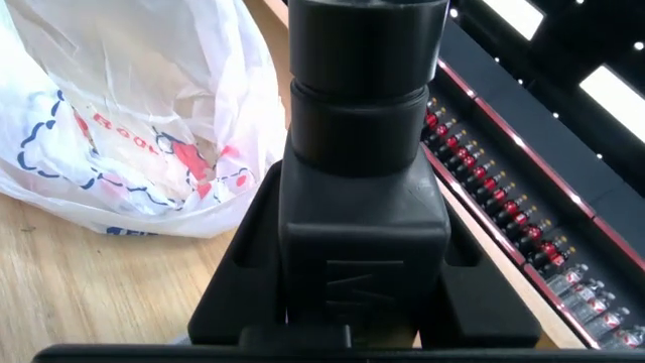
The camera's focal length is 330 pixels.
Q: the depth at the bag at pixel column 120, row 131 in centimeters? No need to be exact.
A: The camera is 26 centimeters from the bag at pixel column 120, row 131.
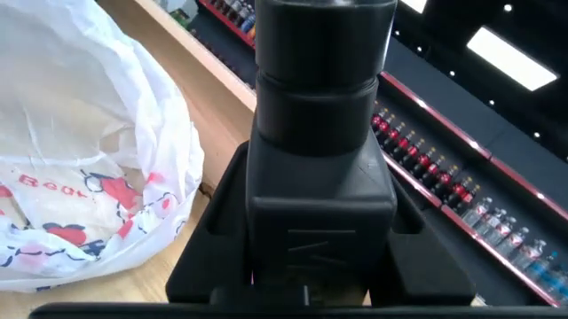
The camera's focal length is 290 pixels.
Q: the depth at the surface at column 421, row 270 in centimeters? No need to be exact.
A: The camera is 7 centimeters from the surface at column 421, row 270.
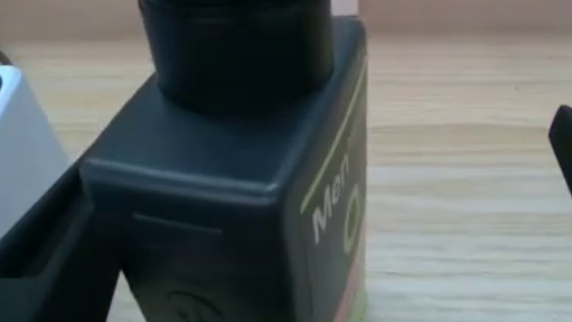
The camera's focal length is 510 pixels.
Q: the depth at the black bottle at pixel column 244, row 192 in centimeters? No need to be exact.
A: The camera is 7 centimeters from the black bottle at pixel column 244, row 192.
